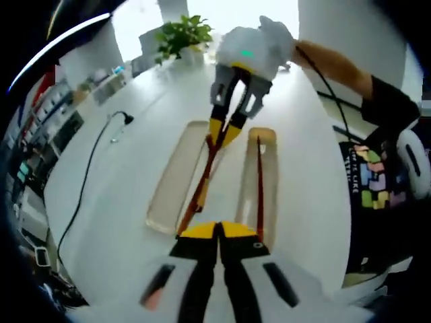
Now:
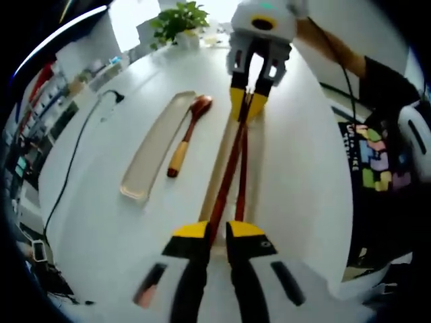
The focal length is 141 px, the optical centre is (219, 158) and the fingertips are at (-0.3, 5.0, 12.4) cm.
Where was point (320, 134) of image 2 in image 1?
[323, 158]
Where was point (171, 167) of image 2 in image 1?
[195, 202]
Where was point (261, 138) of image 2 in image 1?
[275, 162]
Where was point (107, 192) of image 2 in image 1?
[130, 223]
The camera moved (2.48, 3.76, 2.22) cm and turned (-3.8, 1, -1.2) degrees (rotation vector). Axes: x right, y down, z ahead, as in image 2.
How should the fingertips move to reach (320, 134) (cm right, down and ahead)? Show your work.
Same point in image 1: (323, 158)
Lens distortion: too large to triangulate
Depth ≈ 18.8 cm
Right of the camera ≈ 16.6 cm
Down from the camera ≈ -4.0 cm
Offset = (right, down, depth) − fingertips = (16.6, -4.0, 18.8) − (-0.3, 5.0, 12.4) = (16.9, -9.0, 6.4) cm
Is that point where the fingertips would close? no
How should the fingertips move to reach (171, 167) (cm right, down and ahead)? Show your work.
Same point in image 1: (195, 202)
Lens distortion: small
Without the rotation = (195, 202) rotated by (3.8, -1, 1.2) degrees = (192, 192)
Parallax in y = 192 − 167 = 25 px
Pixels from centre = 192 − 158 = 34 px
Depth = (focal length × move down − pixels from centre × move ahead) ÷ parallax = (141 × 3.76 − 34 × 2.22) ÷ 25 = (530.16 − 75.48) ÷ 25 = 454.68 ÷ 25 = 18.2 cm
Right of the camera ≈ -6.5 cm
Down from the camera ≈ 1.1 cm
Offset = (right, down, depth) − fingertips = (-6.5, 1.1, 18.2) − (-0.3, 5.0, 12.4) = (-6.2, -3.9, 5.8) cm
Is that point where the fingertips would close? no
